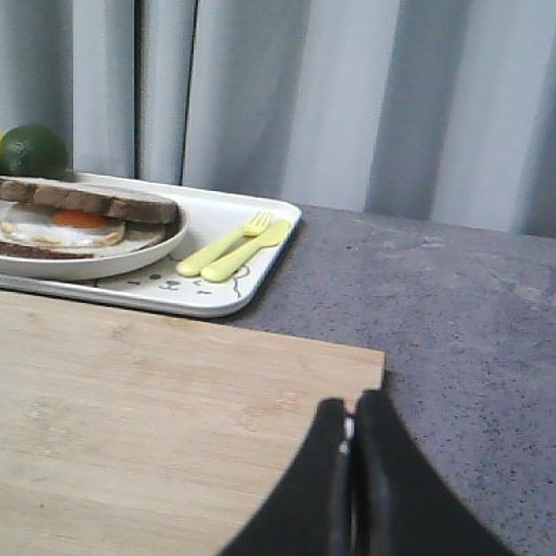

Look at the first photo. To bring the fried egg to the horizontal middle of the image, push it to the right.
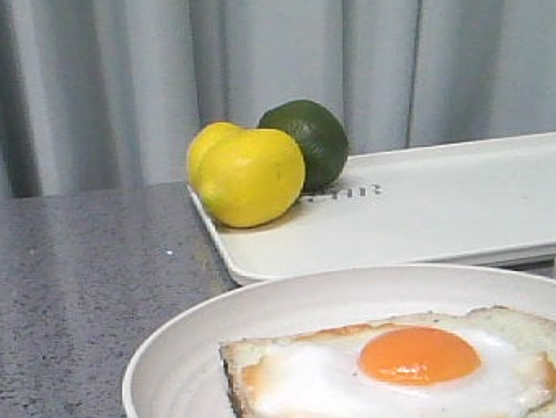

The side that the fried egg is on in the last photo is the right.
